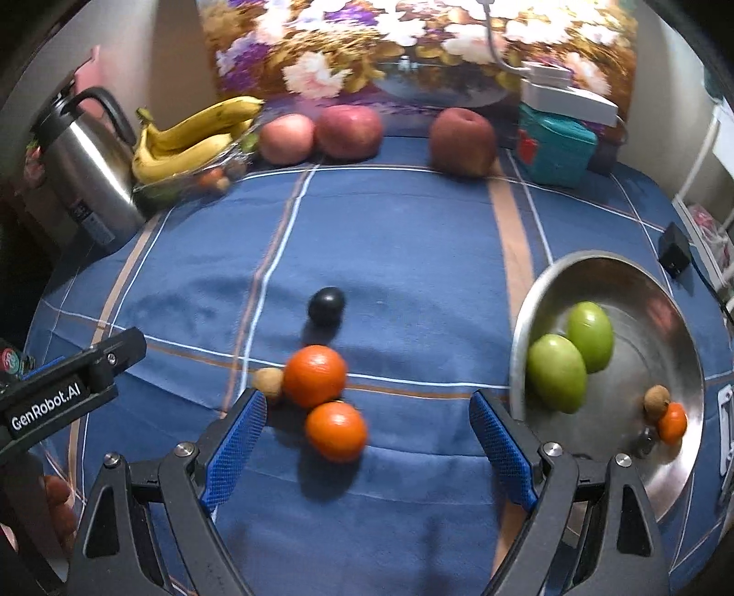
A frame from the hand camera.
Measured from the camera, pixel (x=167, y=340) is 202 mm away.
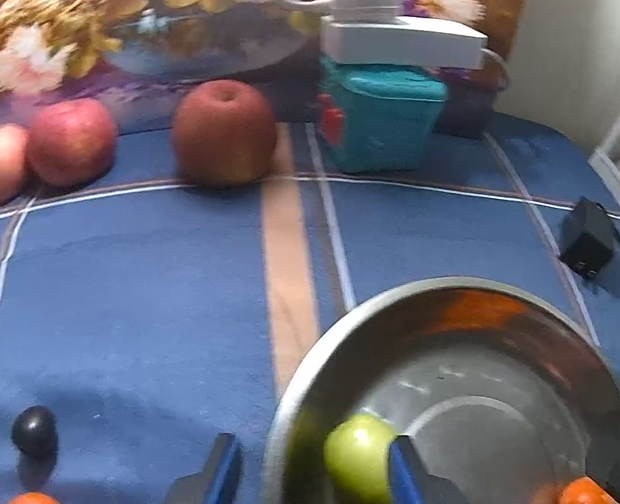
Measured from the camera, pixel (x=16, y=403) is 156 mm away.
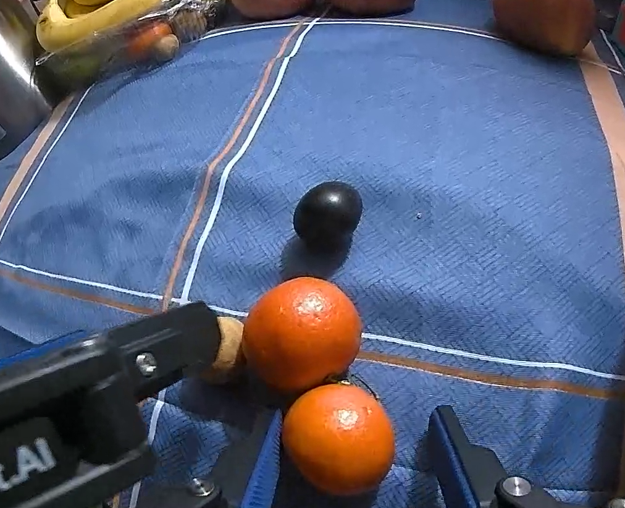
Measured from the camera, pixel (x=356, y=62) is 209 mm away.
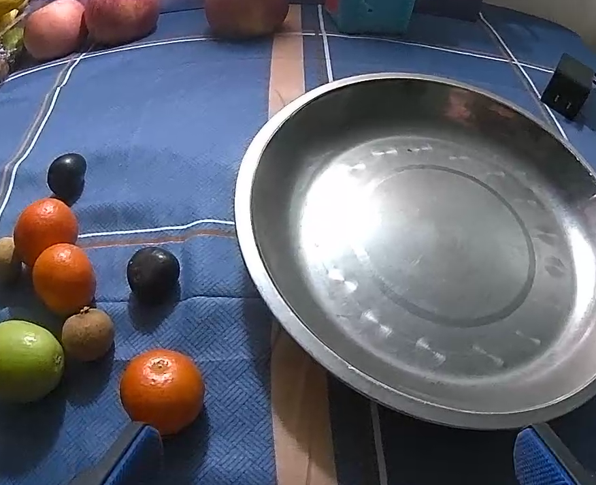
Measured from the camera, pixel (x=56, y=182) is 228 mm away.
